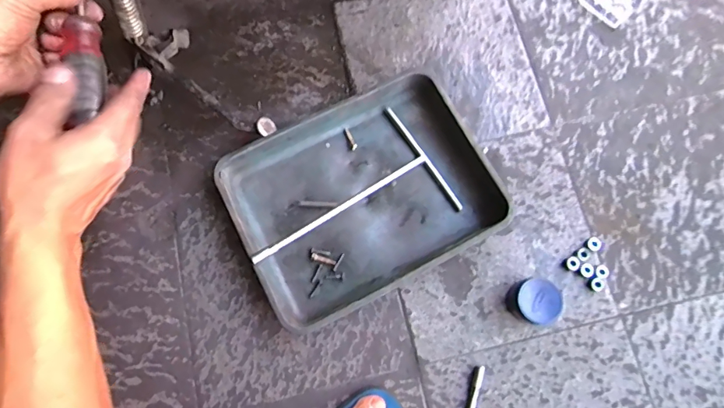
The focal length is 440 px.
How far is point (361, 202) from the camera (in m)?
0.611
